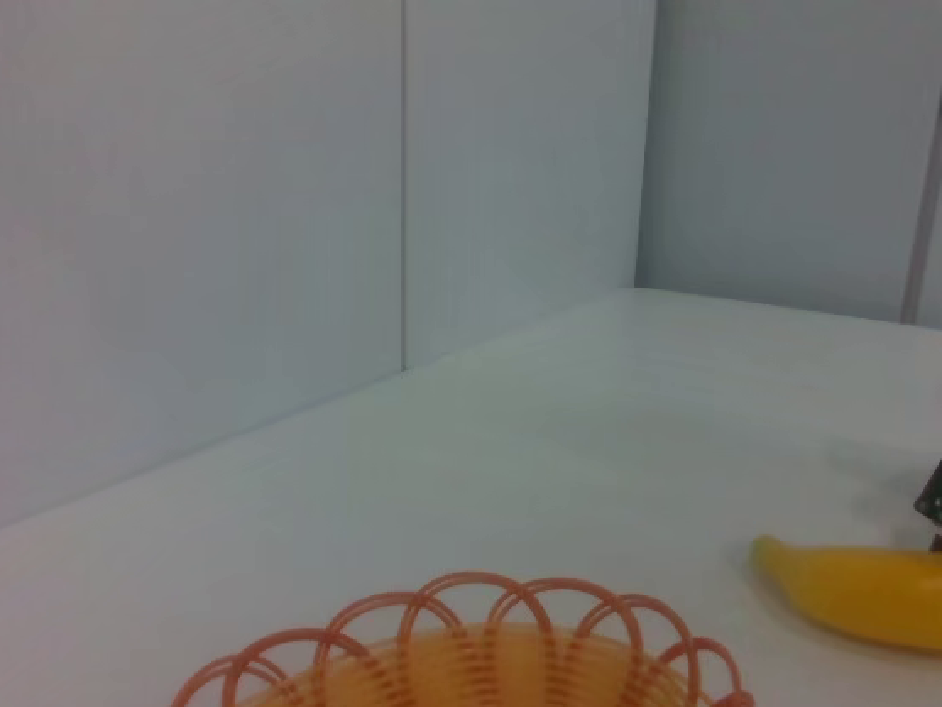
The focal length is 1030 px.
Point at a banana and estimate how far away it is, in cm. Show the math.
Position in the image: (880, 596)
Endpoints: (843, 632), (851, 548)
Size in pixels = √((851 − 843)² + (632 − 548)²) = 84 px
Physical size ≈ 3.4 cm
Depth = focal length × physical size ÷ size in pixels = 1030 × 3.4 ÷ 84 = 41.7 cm
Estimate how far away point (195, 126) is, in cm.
51.5
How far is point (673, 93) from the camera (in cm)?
90.7
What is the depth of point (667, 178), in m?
0.932
